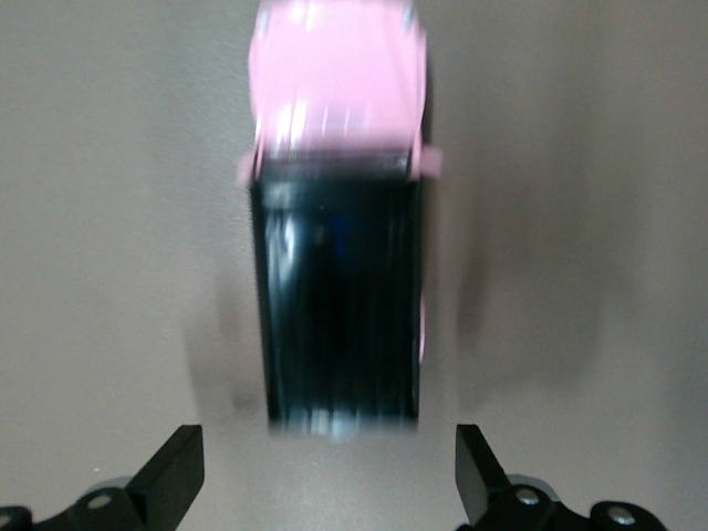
> Distance of the pink jeep toy @ (x=337, y=220) from the lens?
The camera is 11.2 centimetres from the pink jeep toy @ (x=337, y=220).
> What's the distance to the point at (x=90, y=403) from the camera position?
About 17.6 centimetres.
> is the point at (x=499, y=435) further away than 30 centimetres from cam
Return a boolean.
false
> What distance separates the point at (x=195, y=313) from the camera?
About 16.6 centimetres.
> How far apart are the point at (x=96, y=407) and the pink jeep toy @ (x=337, y=220) in real space, point to point?
Best guess: 14.0 centimetres.
> Does the point at (x=96, y=407) sit beyond the 7 centimetres mark from the camera? Return a boolean.
true
> Calculate the distance from the point at (x=688, y=444) to the point at (x=499, y=435).
They're about 7.7 centimetres apart.
